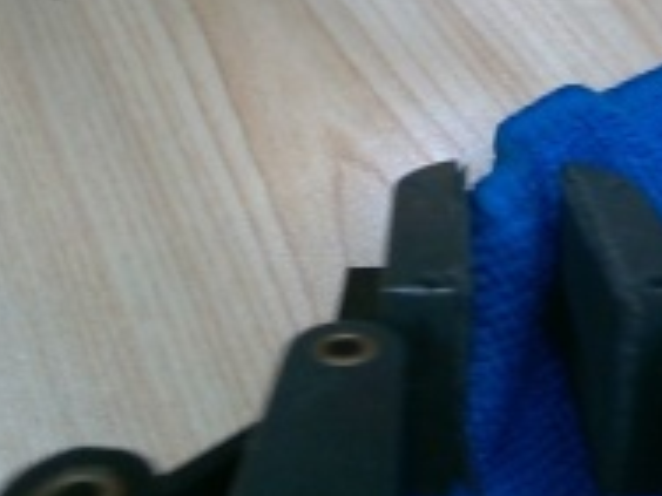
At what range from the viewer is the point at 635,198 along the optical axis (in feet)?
0.279

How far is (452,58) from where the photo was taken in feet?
0.424

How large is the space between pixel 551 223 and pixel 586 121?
0.056 ft

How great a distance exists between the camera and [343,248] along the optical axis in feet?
0.392

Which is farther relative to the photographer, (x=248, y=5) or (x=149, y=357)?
(x=248, y=5)

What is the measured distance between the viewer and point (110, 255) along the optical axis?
12.4 centimetres

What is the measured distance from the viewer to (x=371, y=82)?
0.425ft

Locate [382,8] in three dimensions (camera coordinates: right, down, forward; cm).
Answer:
(0.9, -4.3, 13.5)

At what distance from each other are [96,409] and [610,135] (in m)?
0.081

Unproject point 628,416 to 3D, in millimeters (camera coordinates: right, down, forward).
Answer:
(29, 17, 73)

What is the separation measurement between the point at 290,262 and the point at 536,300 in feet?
0.138

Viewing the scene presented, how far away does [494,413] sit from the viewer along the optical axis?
0.284 feet

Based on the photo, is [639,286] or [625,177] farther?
[625,177]

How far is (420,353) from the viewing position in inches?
2.93

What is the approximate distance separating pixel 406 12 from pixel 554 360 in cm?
7.3

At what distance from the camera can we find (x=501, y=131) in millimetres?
106

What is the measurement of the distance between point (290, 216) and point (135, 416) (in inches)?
1.42

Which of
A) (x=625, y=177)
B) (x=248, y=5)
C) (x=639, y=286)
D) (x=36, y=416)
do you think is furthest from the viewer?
(x=248, y=5)

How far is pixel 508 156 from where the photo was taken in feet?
0.324

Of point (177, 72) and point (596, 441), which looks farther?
point (177, 72)

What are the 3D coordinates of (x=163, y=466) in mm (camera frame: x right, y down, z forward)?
(-22, 29, 111)

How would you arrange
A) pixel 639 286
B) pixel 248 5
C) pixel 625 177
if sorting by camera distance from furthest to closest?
1. pixel 248 5
2. pixel 625 177
3. pixel 639 286
